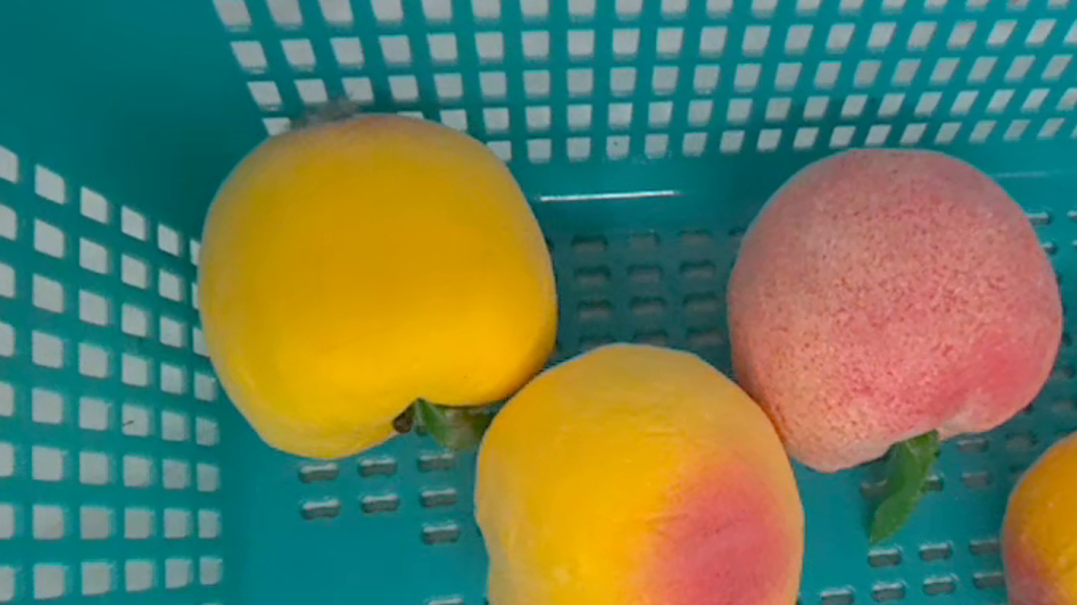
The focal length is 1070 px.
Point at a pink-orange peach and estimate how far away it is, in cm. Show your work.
Location: (898, 299)
Endpoints: (730, 342), (1046, 254)
Size in the image = sqrt((1046 - 730)^2 + (342 - 254)^2) = 328 px
True size: about 7.6 cm
Distance = focal length * true size / size in the image = 1070 * 7.6 / 328 = 24.8 cm
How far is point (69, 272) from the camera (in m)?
0.219
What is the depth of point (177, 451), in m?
0.252
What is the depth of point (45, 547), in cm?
20.4
